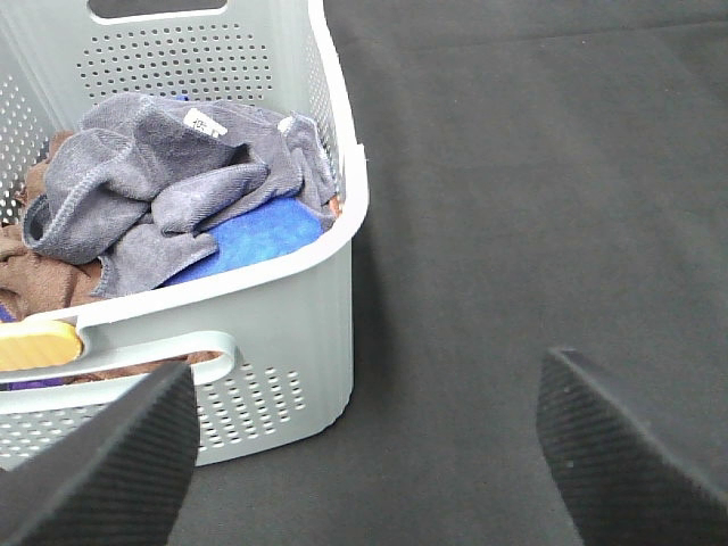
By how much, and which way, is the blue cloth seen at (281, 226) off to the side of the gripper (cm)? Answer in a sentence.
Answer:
With respect to the gripper tips, the lateral displacement of the blue cloth seen at (281, 226) is 5.5 cm left.
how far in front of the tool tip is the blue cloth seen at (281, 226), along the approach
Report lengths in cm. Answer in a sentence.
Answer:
Depth-wise, along the approach, the blue cloth seen at (281, 226) lies in front of the fingers by 28.8 cm.
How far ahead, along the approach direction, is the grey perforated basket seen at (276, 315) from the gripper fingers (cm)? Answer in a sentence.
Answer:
Along where the gripper points, the separation between its tips and the grey perforated basket seen at (276, 315) is 11.8 cm.
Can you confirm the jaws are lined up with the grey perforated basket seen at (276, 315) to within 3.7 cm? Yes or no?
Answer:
No
